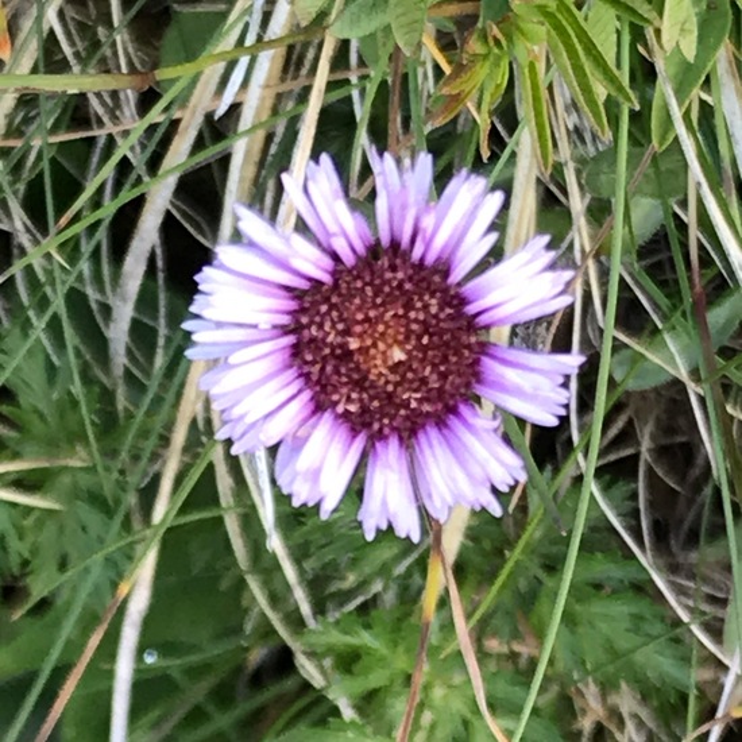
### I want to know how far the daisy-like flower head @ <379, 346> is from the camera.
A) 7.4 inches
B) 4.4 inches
B) 4.4 inches

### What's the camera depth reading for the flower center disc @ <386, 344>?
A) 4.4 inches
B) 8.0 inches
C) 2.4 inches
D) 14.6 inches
A) 4.4 inches

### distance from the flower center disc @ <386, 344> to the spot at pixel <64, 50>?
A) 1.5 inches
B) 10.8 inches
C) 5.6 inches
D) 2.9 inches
A) 1.5 inches

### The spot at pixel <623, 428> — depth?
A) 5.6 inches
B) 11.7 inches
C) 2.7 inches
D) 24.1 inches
A) 5.6 inches

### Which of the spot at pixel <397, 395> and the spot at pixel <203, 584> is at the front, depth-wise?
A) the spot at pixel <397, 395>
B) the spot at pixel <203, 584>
A) the spot at pixel <397, 395>

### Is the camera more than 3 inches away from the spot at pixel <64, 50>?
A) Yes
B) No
A) Yes

